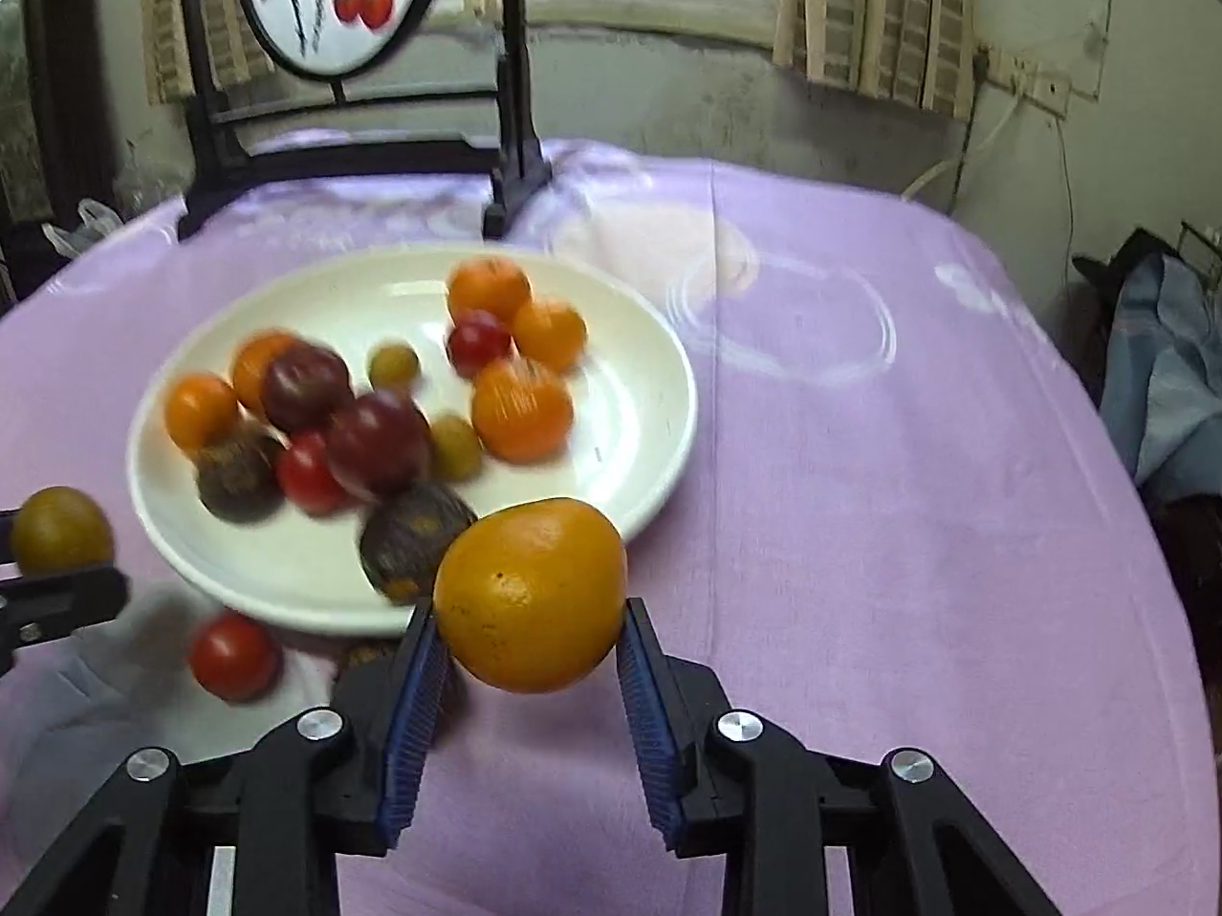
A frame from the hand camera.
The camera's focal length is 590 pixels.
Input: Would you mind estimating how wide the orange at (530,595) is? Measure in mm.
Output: 37 mm
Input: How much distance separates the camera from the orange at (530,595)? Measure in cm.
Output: 10.1 cm
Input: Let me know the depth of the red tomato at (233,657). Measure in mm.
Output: 165 mm
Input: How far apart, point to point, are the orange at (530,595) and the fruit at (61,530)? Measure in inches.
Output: 5.5 in
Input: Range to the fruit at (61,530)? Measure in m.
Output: 0.131 m
